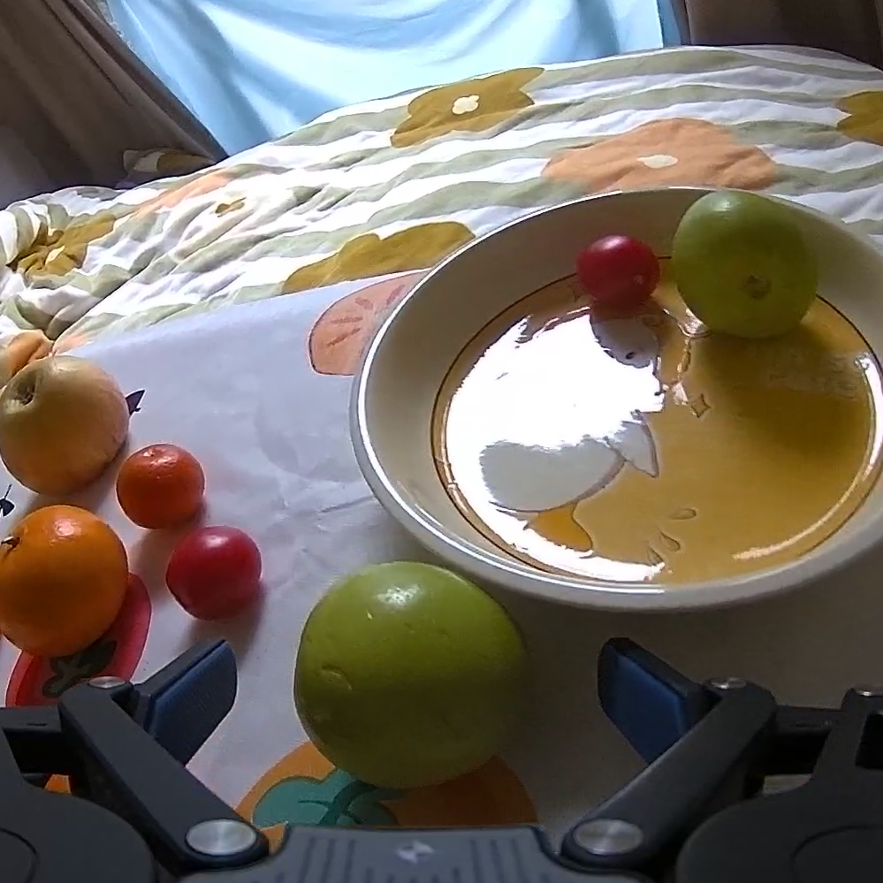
Q1. In OpenGL-style texture coordinates with v = 0 at the bottom of the image, which has the smaller v, the yellow apple or the small red fruit near (x=214, y=567)?
1. the small red fruit 2. the yellow apple
A1. 1

Q2. With y measured downward from the top of the image, whose center has the lower y number, the yellow apple or the large green fruit near (x=410, y=666)?
1. the large green fruit 2. the yellow apple
A2. 2

Q3. To photograph it on a seamless paper sweep, which of the small red fruit near (x=214, y=567) or the yellow apple would need the shorter sheet?
1. the yellow apple 2. the small red fruit
A3. 2

Q4. Setting something down next to the small red fruit near (x=214, y=567) but not between the small red fruit near (x=214, y=567) and the yellow apple, which side of the small red fruit near (x=214, y=567) should it go, right or left?
1. right 2. left
A4. 1

Q5. Which direction should a lid resting on the large green fruit near (x=410, y=666) be shifted in the image to cover the yellow apple instead, right or left?
1. right 2. left
A5. 2

Q6. If a slot were just wide enough for the yellow apple to pass through, could the small red fruit near (x=214, y=567) pass through it too?
1. yes 2. no
A6. 1

